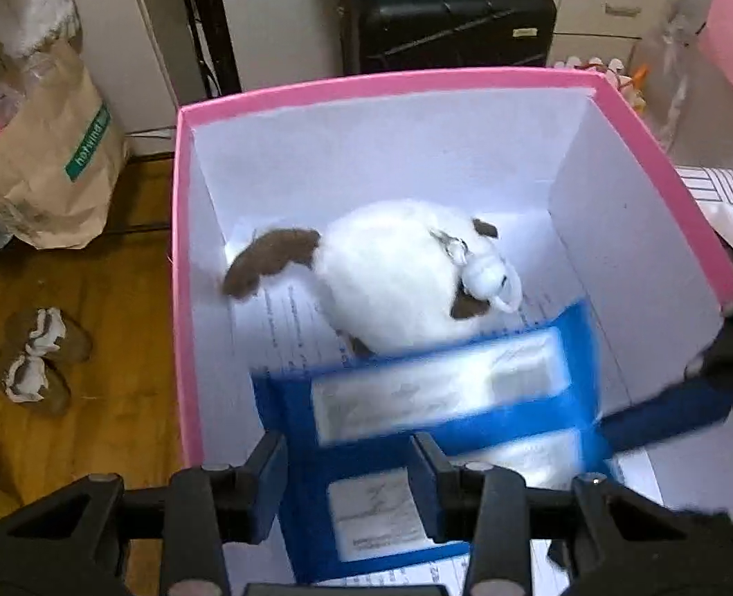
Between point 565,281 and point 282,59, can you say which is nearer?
point 565,281

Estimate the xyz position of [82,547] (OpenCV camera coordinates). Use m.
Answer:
(-0.044, 0.039, 0.065)

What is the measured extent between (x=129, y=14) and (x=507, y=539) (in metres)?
1.150

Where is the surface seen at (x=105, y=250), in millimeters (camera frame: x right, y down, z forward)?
(-611, -118, 1105)

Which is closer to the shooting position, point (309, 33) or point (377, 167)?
point (377, 167)

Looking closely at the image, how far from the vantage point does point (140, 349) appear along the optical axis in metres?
0.992

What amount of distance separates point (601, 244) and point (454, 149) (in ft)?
0.311

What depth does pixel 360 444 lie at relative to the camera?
0.593 feet

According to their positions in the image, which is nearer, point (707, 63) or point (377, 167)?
point (377, 167)

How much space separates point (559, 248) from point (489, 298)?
0.118 meters

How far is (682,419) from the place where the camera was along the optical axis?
0.144 metres

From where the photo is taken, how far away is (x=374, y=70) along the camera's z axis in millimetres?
781

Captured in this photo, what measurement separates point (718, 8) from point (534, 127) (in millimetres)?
941

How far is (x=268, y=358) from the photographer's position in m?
0.262

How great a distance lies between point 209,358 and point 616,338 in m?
0.207

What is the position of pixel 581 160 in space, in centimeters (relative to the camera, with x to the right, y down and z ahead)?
(11.8, -7.6, 26.1)

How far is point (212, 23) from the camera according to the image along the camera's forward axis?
2.832 feet

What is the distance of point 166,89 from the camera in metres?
1.077

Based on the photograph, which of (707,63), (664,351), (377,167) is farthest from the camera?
(707,63)

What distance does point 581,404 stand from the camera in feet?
0.567

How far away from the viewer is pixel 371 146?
0.795 feet

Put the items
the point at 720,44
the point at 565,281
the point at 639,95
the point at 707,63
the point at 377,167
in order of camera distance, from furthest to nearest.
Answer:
the point at 639,95 → the point at 707,63 → the point at 720,44 → the point at 565,281 → the point at 377,167

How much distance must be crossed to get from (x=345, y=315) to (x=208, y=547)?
162 mm
